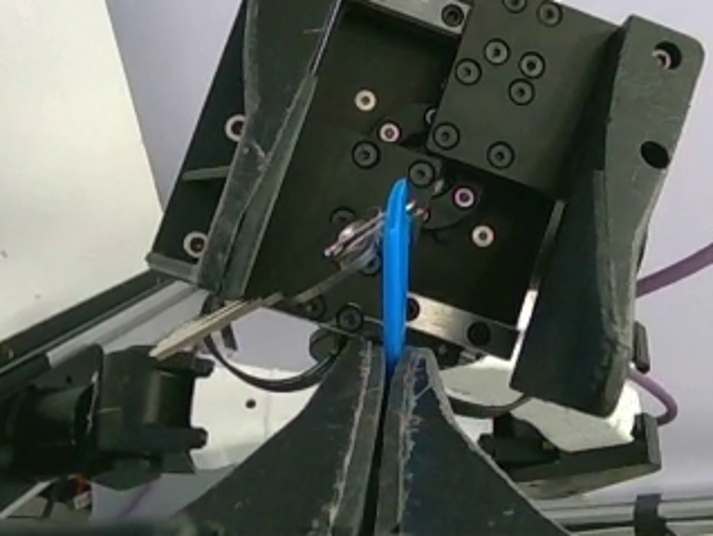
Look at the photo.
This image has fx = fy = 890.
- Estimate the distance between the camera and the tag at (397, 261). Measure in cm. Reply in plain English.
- The range from the camera to the tag at (397, 261) is 14.9 cm.
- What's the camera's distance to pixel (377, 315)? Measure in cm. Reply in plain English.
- The scene depth at pixel (377, 315) is 22.3 cm.
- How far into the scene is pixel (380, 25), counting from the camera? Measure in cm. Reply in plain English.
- The distance between the camera and pixel (380, 25) comes out to 23.9 cm.
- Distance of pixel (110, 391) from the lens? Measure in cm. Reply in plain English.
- The z-distance from the camera to pixel (110, 391) is 58.0 cm.
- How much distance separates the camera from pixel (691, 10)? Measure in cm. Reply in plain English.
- From the viewpoint of this photo, pixel (691, 10) is 70.3 cm away.
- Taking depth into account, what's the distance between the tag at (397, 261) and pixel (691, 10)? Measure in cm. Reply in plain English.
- distance from the tag at (397, 261) to pixel (691, 10) is roughly 65.0 cm
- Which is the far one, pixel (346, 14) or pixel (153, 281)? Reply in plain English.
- As for pixel (346, 14) and pixel (153, 281), the farther away is pixel (153, 281).
